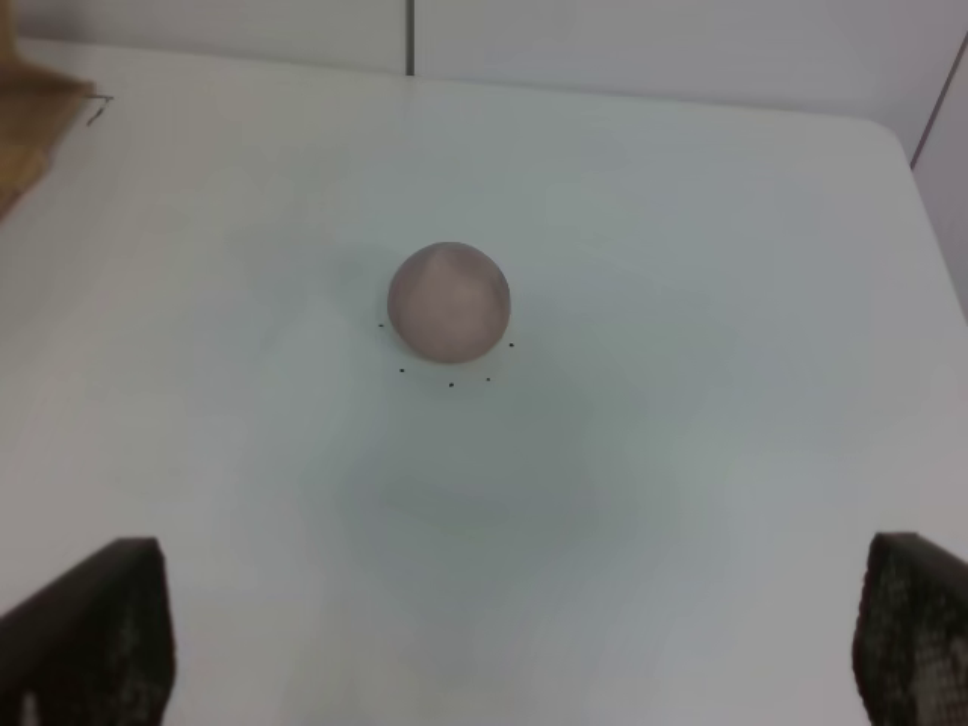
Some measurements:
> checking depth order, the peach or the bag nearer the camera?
The peach.
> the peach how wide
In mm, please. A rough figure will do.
I'd put it at 65 millimetres.
